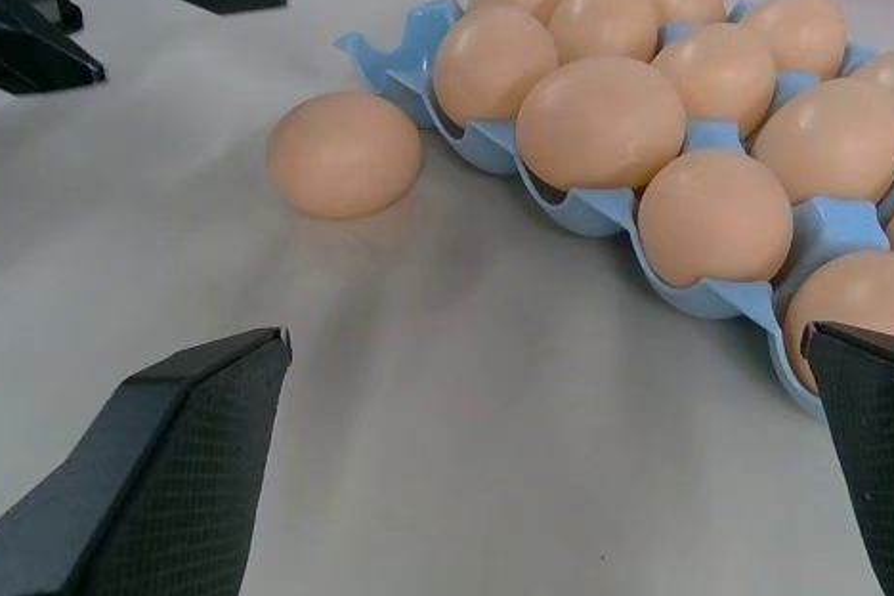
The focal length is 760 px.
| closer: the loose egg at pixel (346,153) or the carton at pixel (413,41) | the loose egg |
